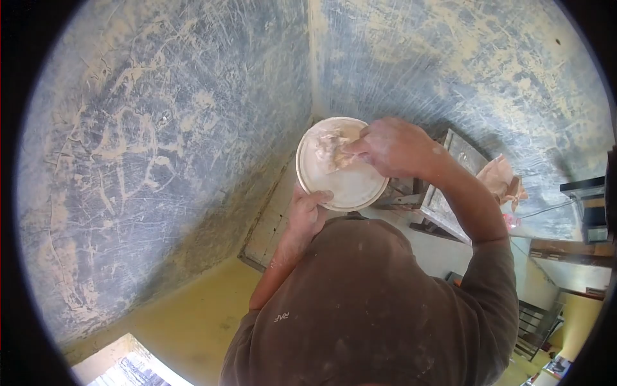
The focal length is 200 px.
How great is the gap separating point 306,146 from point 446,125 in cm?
83.4

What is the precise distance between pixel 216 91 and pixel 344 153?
14.01 inches

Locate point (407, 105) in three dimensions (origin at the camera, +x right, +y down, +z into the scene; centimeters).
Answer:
(42.7, -43.3, 82.2)

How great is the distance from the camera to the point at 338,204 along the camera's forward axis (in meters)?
0.36

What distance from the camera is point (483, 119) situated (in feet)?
1.87

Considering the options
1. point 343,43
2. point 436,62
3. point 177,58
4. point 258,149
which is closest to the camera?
point 177,58

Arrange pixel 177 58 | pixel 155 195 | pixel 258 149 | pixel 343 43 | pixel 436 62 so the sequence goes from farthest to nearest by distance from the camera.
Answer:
pixel 258 149, pixel 343 43, pixel 436 62, pixel 155 195, pixel 177 58

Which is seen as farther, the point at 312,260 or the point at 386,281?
the point at 312,260

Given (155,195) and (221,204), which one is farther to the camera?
(221,204)

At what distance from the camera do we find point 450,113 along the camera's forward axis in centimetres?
69.3

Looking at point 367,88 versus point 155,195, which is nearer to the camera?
point 155,195

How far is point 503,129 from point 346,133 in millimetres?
764

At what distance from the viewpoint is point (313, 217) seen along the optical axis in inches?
13.22

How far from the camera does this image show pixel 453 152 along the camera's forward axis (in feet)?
2.19

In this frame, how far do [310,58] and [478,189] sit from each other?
34.89 inches

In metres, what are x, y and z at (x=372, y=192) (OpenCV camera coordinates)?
(0.100, -0.004, 0.368)

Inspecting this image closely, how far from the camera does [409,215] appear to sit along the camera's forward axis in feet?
4.88

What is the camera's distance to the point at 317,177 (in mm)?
363

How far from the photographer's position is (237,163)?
0.73m

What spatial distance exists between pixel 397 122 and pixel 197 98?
0.42m

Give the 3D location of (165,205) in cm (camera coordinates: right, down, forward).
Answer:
(-41.1, 3.0, 40.8)

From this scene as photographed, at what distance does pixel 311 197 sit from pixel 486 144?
955 millimetres

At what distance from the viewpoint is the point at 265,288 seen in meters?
0.36
